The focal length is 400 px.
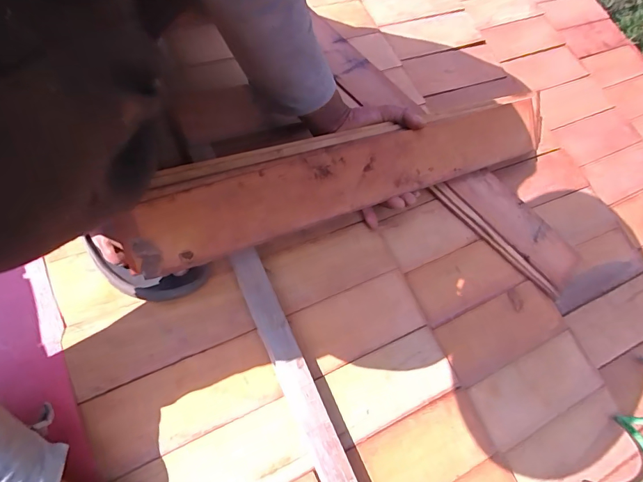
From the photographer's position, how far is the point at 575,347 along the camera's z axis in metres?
0.557

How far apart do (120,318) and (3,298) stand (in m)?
0.118

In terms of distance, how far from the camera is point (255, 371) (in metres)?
0.453

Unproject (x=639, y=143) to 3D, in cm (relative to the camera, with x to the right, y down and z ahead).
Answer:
(60.1, -18.3, 75.1)

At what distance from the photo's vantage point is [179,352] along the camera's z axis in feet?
1.462

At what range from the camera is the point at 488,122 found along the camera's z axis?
2.032ft

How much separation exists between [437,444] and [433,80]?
1.928 feet

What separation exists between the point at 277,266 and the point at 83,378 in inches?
9.39

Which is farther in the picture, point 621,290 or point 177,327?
point 621,290

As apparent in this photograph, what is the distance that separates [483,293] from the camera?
0.559 m

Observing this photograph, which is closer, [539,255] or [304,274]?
[304,274]

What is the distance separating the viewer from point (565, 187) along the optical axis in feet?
2.238

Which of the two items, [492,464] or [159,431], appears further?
[492,464]

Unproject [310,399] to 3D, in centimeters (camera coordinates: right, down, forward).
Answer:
(-1.2, 17.2, 43.2)

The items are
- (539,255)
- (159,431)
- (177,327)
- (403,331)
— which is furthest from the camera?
(539,255)

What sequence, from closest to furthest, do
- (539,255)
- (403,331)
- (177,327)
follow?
(177,327), (403,331), (539,255)

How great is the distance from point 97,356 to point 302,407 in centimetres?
22.6

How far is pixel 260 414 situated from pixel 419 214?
347 millimetres

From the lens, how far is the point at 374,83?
648 mm

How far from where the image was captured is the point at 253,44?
15.82 inches

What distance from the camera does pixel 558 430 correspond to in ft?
1.645

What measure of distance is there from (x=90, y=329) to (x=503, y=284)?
533 mm

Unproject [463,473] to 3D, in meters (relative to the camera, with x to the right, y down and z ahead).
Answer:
(0.165, 0.270, 0.463)
